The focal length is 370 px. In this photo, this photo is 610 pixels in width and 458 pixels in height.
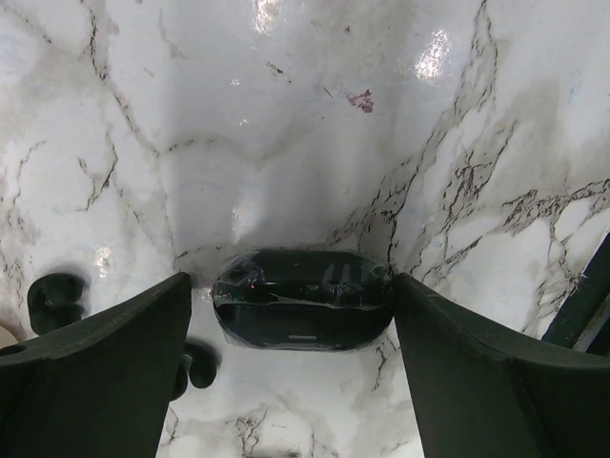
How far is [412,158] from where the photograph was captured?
0.439 ft

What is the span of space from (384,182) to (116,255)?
0.357 feet

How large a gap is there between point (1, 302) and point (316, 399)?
0.475 ft

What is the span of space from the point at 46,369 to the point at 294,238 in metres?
0.092

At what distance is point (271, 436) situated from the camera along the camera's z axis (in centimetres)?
18.6

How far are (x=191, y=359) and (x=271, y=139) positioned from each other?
0.335ft

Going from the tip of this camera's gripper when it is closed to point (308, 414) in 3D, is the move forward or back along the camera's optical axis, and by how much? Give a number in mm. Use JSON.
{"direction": "forward", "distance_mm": 31}

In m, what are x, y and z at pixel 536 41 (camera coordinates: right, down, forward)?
(0.074, -0.062, 0.120)

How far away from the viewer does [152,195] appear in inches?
5.49

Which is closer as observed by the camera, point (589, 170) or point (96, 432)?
point (96, 432)

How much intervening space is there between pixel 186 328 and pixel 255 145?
0.243 feet

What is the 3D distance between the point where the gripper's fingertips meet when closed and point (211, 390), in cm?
7.2

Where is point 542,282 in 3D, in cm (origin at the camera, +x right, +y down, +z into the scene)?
(9.7, 2.0, 15.3)

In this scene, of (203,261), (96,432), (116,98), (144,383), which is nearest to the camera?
(96,432)

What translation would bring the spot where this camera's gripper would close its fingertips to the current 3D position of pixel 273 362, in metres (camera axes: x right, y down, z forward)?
(-0.009, 0.039, 0.019)

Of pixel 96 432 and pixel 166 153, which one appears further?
pixel 166 153

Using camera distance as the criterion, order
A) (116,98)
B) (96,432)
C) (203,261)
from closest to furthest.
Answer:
(96,432) < (116,98) < (203,261)

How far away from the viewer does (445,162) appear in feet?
0.441

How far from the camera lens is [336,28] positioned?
118 millimetres

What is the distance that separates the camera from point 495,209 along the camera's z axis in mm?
141

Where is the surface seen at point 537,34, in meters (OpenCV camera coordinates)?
(0.074, -0.064, 0.119)

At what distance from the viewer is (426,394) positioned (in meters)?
0.108

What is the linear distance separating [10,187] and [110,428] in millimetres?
104

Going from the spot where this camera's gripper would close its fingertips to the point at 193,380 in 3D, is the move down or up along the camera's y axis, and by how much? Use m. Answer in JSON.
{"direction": "down", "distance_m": 0.044}

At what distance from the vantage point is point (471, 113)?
128 millimetres

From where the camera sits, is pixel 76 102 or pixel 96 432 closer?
pixel 96 432

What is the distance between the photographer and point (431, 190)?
5.45 inches
